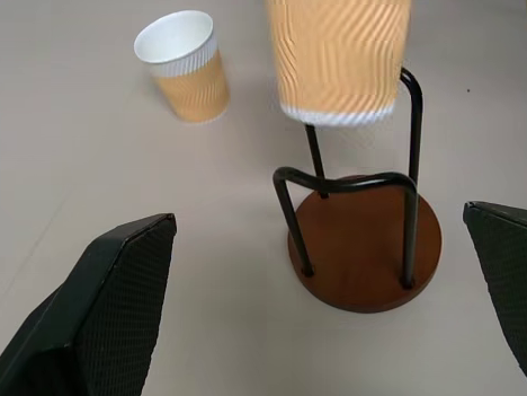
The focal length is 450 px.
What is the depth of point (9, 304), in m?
0.338
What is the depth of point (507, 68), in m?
0.378
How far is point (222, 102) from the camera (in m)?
0.412
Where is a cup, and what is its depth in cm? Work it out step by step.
Pixel: (185, 77)
Opposite edges: (169, 15), (193, 122)
Apparent size = sqrt((193 - 169)**2 + (122 - 15)**2) = 110 px
True size ~ 9.6 cm
Depth = focal length * true size / apparent size = 450 * 9.6 / 110 = 39.3 cm
